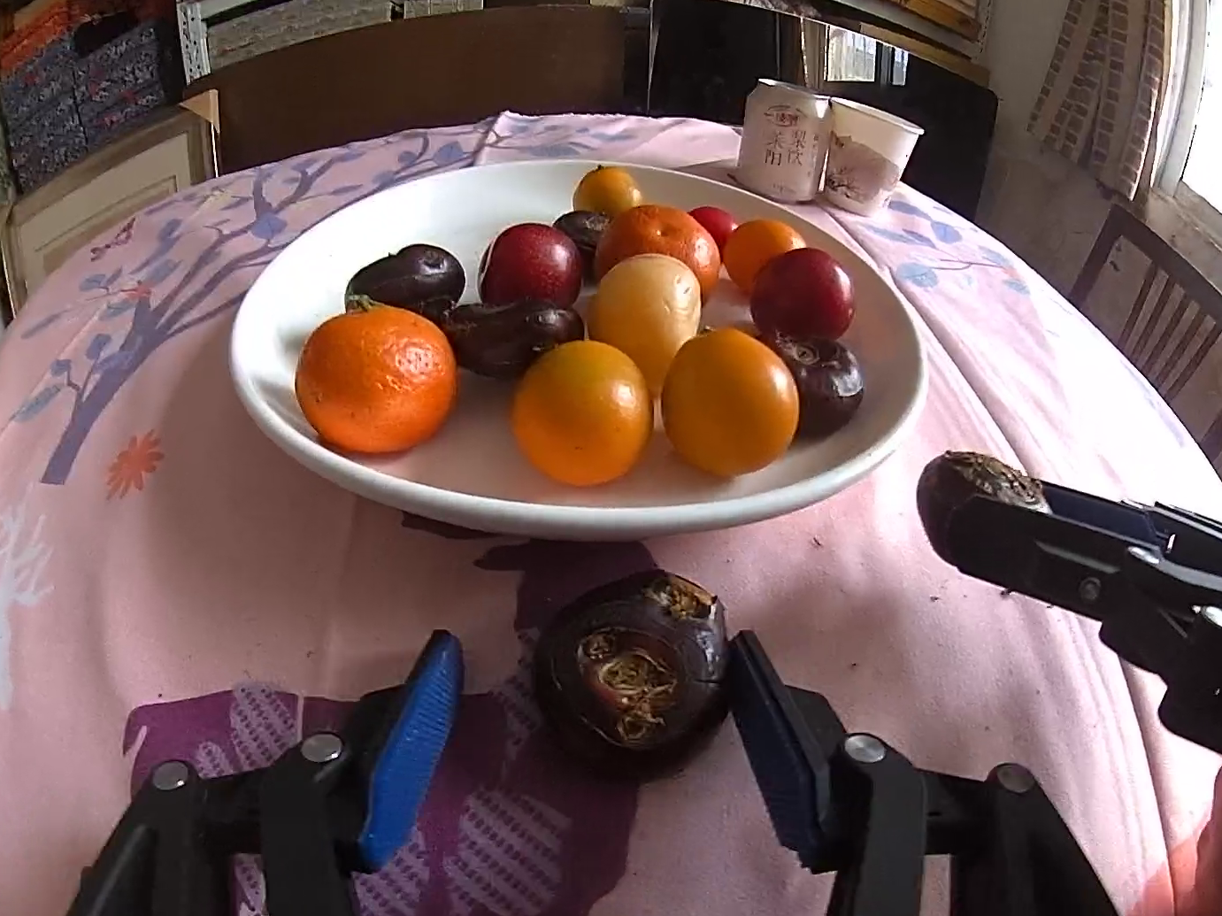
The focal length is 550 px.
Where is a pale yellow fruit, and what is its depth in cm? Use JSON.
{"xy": [642, 311], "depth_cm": 14.5}
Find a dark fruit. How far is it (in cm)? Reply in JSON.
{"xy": [627, 674], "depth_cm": 10.4}
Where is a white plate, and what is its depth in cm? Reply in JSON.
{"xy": [456, 211], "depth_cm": 24.5}
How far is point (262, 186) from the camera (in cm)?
34.3
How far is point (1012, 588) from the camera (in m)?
0.097
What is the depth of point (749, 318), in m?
0.210
